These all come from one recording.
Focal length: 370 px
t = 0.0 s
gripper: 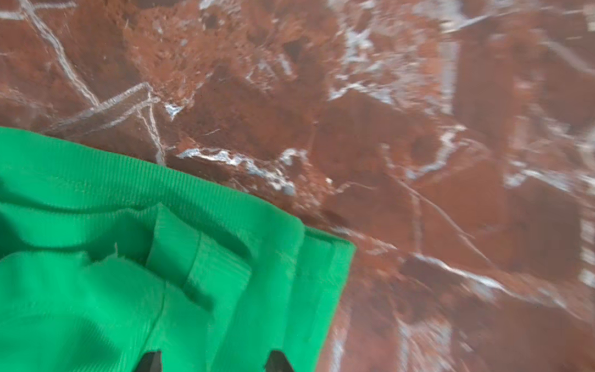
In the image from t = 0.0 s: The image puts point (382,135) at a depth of 18.3 cm.
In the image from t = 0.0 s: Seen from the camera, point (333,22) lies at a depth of 17.5 cm.
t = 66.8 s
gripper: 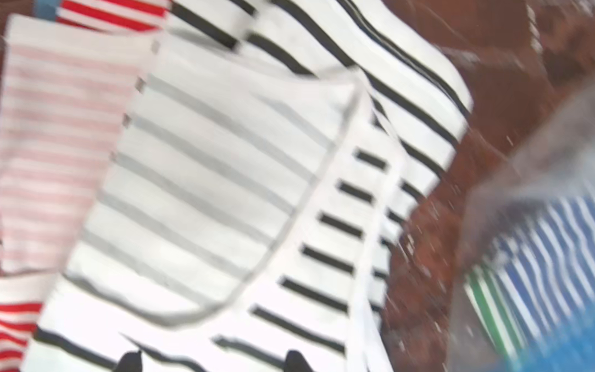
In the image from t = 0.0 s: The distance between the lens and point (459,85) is 19.1 cm.
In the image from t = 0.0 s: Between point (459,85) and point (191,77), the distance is 12.4 cm.
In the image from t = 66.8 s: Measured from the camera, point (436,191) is 26.1 cm away.
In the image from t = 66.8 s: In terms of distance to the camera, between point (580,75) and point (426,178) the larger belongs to point (580,75).
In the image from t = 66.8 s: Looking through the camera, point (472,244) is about 26.8 cm away.
